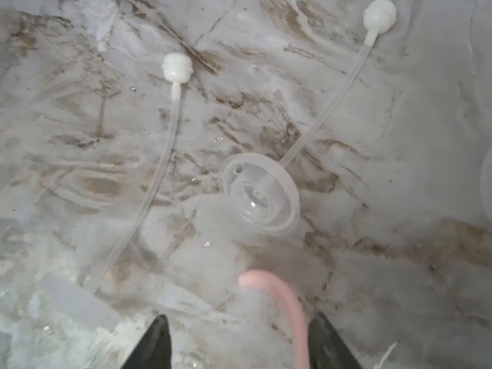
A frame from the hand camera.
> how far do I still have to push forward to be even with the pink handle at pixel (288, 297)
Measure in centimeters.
Approximately 5.0 centimeters
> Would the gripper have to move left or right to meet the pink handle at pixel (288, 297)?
Right
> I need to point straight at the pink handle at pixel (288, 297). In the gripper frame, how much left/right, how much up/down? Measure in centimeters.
Right 2.4 centimeters / down 4.6 centimeters
